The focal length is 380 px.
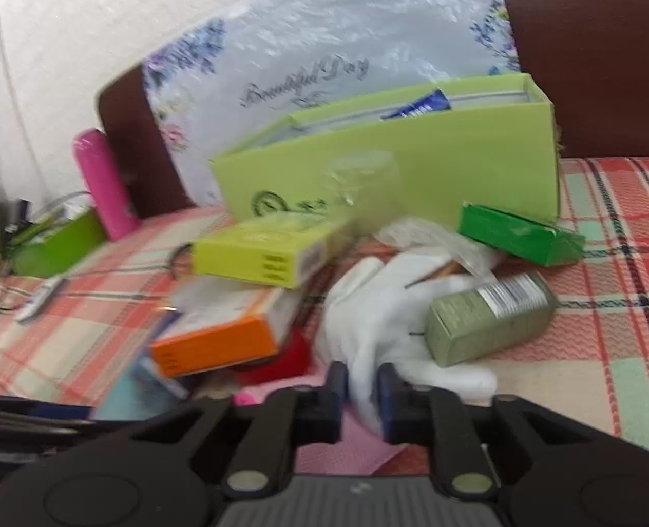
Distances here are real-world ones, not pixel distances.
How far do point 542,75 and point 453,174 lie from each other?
7.58 inches

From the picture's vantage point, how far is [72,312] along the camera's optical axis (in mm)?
375

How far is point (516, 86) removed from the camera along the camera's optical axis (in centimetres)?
31.4

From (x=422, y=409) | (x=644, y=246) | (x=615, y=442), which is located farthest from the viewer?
(x=644, y=246)

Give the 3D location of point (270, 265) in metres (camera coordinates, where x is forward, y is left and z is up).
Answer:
(0.203, 0.029, -0.001)

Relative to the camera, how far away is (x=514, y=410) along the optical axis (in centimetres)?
7.5

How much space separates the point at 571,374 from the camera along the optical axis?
0.466 feet

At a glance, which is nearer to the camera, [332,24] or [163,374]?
[163,374]

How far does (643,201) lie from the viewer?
0.719 ft

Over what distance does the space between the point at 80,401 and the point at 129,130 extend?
0.477m

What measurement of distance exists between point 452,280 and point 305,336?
0.296ft

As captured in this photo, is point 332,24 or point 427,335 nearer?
point 427,335

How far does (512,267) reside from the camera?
216mm

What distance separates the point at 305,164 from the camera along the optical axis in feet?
0.942

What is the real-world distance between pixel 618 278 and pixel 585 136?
0.738ft

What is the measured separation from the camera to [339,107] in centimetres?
40.7

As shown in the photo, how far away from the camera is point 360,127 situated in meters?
0.252

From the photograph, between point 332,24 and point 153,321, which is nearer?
point 153,321

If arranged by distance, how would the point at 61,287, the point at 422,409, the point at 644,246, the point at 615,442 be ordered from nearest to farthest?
the point at 615,442 < the point at 422,409 < the point at 644,246 < the point at 61,287

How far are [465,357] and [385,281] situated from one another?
5.1cm

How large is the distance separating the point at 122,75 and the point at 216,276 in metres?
0.489

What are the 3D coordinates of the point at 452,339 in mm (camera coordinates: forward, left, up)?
(149, -53, -31)

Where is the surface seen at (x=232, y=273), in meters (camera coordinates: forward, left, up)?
(0.213, 0.052, -0.006)
